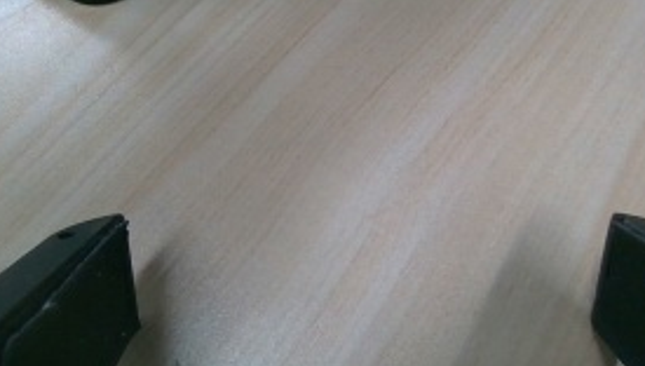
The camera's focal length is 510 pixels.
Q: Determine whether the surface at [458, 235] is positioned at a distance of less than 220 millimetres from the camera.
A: Yes.
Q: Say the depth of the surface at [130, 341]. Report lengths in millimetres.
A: About 95 millimetres.
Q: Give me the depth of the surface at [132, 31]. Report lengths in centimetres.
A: About 13.5 centimetres.
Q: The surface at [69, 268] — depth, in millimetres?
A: About 69 millimetres.
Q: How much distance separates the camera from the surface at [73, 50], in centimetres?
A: About 13.1 centimetres.
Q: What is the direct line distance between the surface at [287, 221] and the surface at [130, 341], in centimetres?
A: About 3.9 centimetres.
